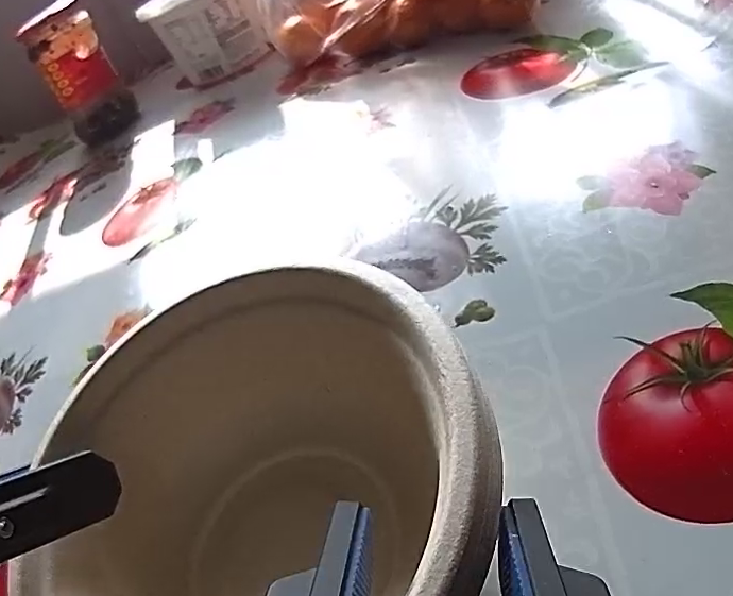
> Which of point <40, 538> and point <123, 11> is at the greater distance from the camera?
point <123, 11>
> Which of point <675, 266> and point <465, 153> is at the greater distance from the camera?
point <465, 153>
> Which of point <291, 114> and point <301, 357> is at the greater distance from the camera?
point <291, 114>
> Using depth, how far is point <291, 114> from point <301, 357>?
about 0.287 m
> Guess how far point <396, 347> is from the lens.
about 0.153 m
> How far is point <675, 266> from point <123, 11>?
about 0.709 m
